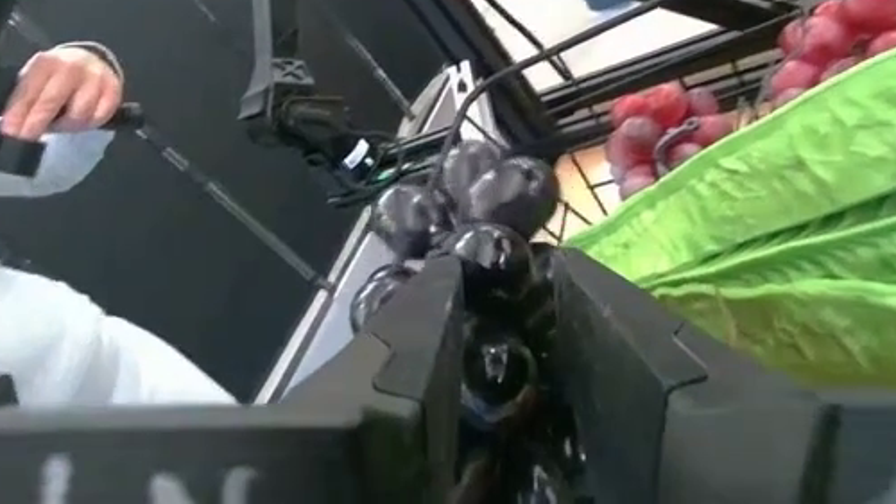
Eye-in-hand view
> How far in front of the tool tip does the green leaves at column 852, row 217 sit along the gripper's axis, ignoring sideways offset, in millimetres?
19 mm
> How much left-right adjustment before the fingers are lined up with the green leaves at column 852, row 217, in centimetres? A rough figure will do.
right 8 cm
